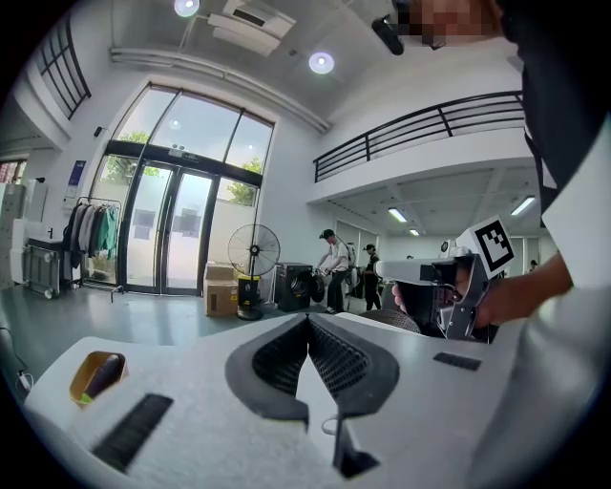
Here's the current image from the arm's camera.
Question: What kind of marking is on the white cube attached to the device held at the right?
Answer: A black-and-white square fiducial marker

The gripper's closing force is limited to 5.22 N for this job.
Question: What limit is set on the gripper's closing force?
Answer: The closing force is limited to 5.22 N.

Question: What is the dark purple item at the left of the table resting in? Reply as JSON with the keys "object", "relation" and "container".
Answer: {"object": "dark purple item", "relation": "in", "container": "yellowish bowl"}

Question: Measure the straight-line distance from the cardboard box at [221, 292] to the standing fan at [253, 251]. Roughly is fine. Reply in plain English.
Answer: ~3 feet

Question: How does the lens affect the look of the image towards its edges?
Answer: Fisheye distortion with dark corners

